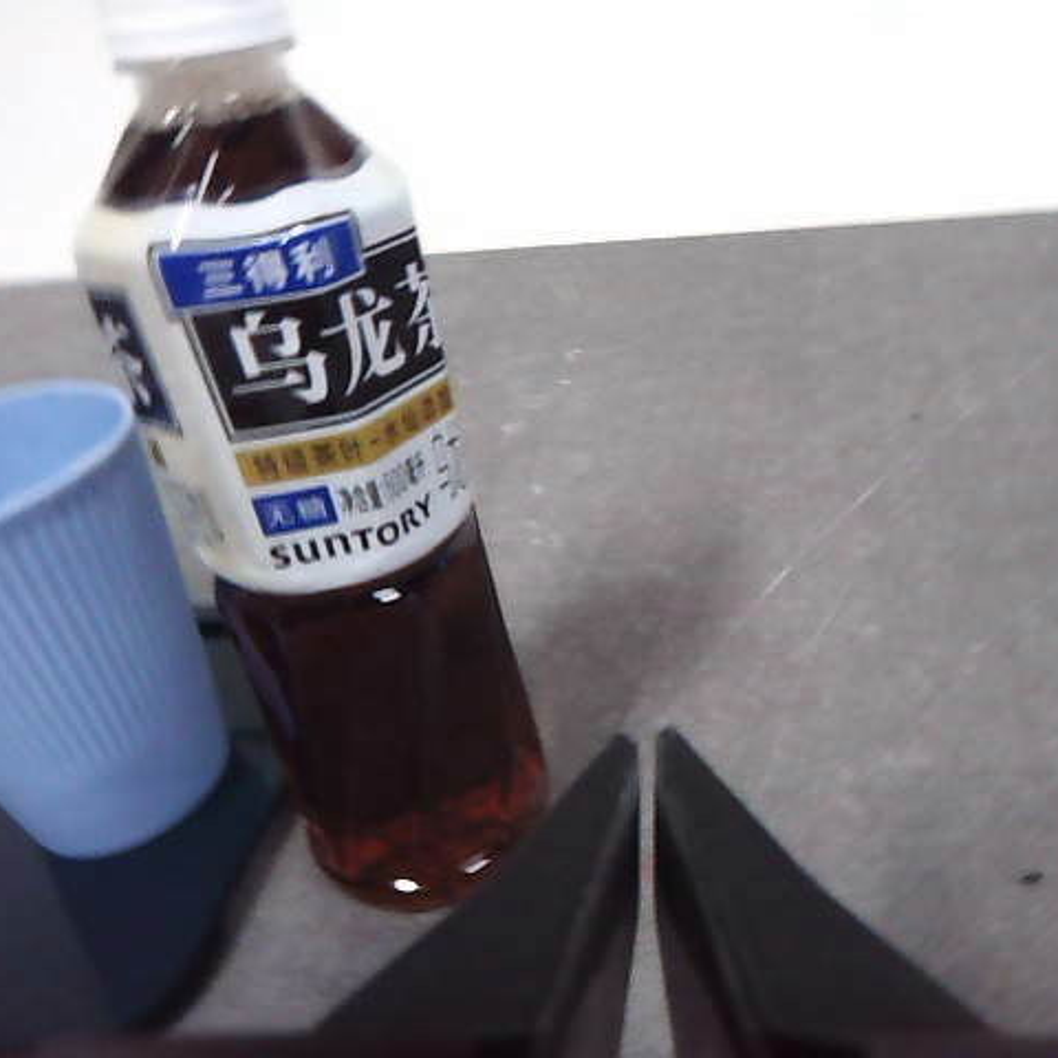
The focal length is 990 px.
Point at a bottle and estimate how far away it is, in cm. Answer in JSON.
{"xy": [250, 258], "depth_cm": 16.3}
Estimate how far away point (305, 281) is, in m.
0.167
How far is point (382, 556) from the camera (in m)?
0.196
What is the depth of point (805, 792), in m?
0.270
